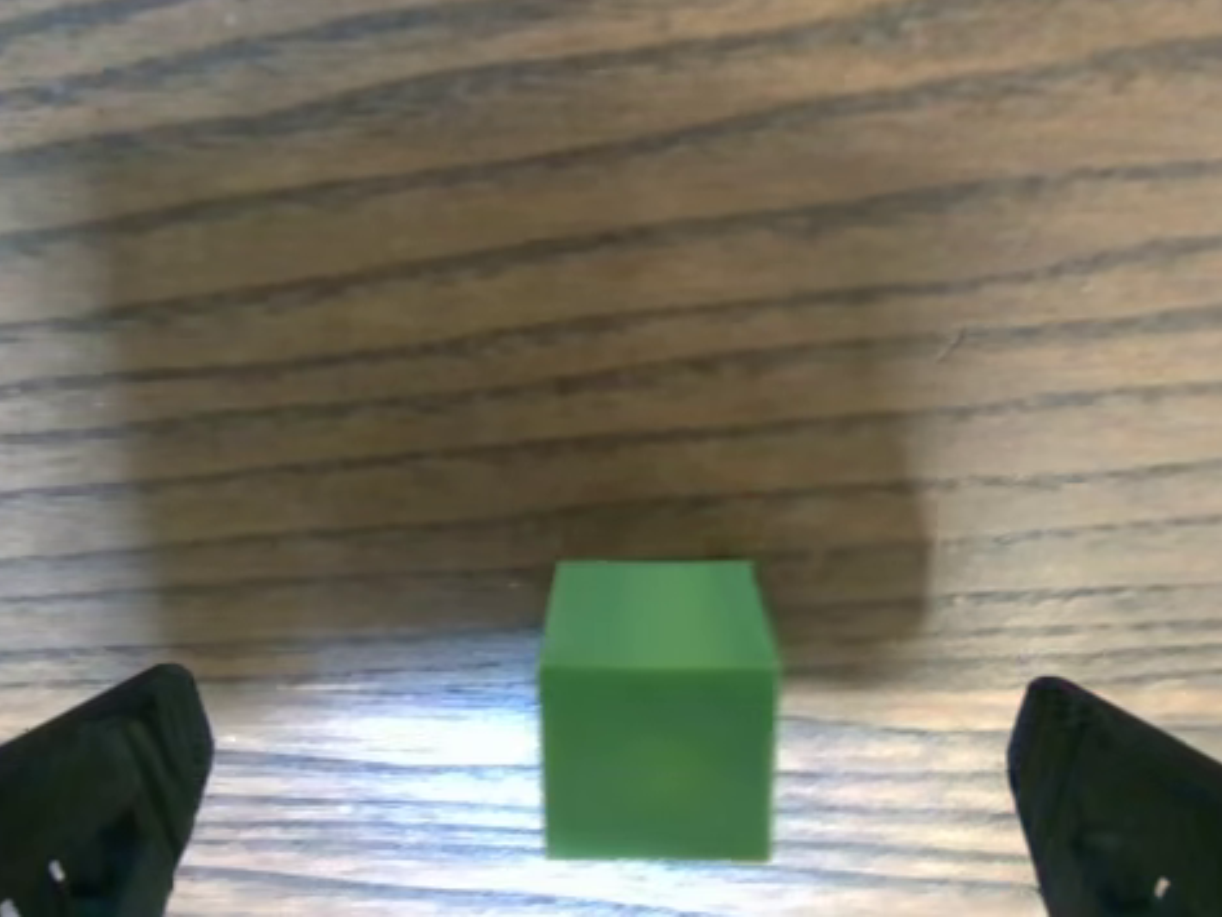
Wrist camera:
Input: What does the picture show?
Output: A green cube rests on a wood-grain surface between two dark gripper fingers.
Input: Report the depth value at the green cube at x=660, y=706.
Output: About 3in
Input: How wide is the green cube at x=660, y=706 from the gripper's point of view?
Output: About 1in
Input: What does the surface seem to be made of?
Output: It looks like wood, or a wood-grain finish.
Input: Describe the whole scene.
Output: A single green block sits on a brown surface with dark, wavy grain lines. Two dark gripper fingers reach in from the lower left and lower right corners, one on each side of the block. A broad shadow falls across the surface, and bright light reflects off it near the bottom.
